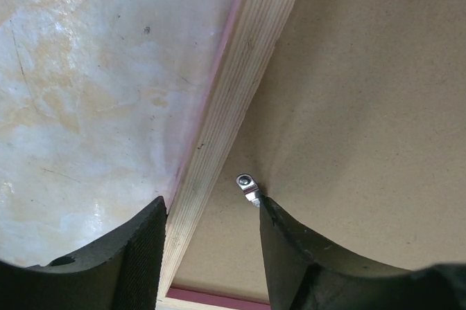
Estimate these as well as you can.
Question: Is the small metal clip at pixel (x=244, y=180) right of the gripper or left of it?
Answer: That's right.

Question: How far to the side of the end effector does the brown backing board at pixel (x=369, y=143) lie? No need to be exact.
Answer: 7 cm to the right, approximately.

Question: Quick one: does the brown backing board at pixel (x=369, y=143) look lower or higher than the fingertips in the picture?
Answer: The brown backing board at pixel (x=369, y=143) is higher in the picture.

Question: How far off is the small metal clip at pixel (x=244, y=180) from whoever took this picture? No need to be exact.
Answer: About 15 cm from the camera.

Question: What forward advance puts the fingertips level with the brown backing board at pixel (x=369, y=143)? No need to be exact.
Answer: 1 cm along the approach axis.

